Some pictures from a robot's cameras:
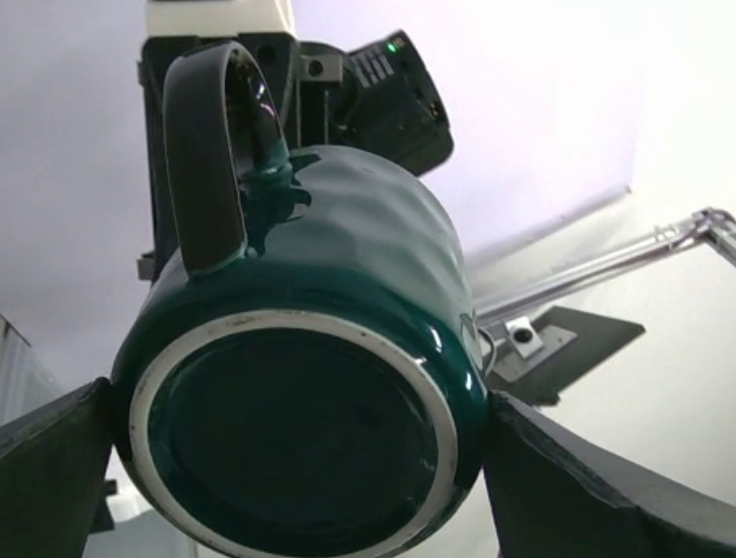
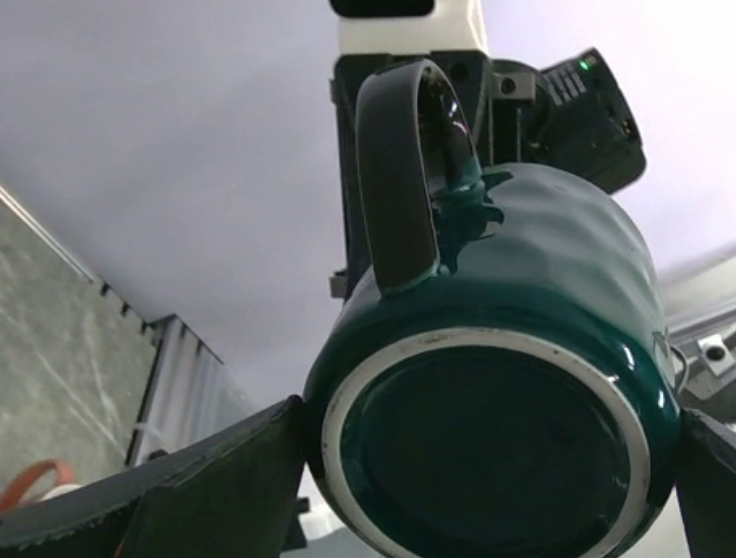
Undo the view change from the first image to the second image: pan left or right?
Right
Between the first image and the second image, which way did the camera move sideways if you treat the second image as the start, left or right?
Right
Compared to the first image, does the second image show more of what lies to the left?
Yes
